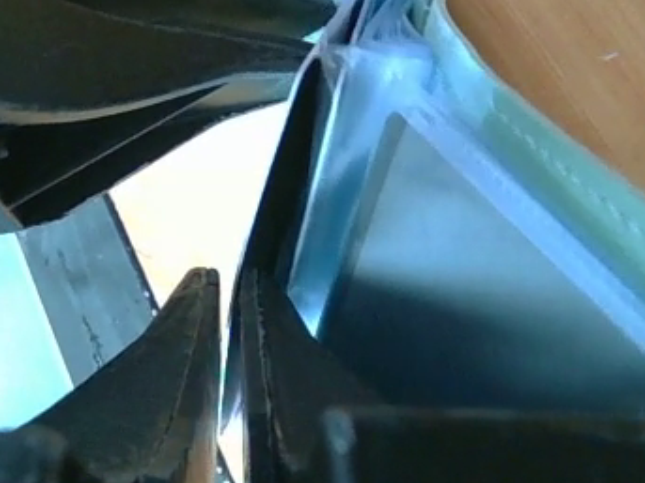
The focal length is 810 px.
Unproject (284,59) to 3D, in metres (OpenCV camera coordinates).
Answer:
(-0.008, -0.036, 0.158)

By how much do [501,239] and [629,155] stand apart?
3.6 centimetres

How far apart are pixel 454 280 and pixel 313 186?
2.8 centimetres

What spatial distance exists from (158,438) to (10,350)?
1.521 ft

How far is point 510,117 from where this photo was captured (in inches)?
4.55

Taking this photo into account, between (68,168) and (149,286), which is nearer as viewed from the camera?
(68,168)

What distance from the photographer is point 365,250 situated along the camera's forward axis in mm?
135

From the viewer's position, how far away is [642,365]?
111 mm

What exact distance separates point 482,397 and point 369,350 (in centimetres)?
2.1

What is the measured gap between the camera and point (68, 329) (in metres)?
0.39

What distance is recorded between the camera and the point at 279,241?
0.15m

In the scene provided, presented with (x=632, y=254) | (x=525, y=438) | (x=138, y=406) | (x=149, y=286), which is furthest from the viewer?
(x=149, y=286)

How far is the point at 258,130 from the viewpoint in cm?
22.6

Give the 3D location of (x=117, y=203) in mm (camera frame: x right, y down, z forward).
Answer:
(-83, -15, 319)

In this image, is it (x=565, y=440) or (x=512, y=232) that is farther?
(x=512, y=232)

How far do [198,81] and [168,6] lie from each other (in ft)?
0.06

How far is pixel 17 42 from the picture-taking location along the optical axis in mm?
95

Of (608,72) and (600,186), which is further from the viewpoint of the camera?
(608,72)

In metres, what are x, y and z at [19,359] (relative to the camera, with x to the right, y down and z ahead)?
(-0.186, 0.073, 0.482)

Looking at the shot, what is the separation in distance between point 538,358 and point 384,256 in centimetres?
2.8

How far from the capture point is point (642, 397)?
0.11 metres

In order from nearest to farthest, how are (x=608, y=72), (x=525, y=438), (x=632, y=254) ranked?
(x=525, y=438) < (x=632, y=254) < (x=608, y=72)

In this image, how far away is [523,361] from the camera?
4.79 inches
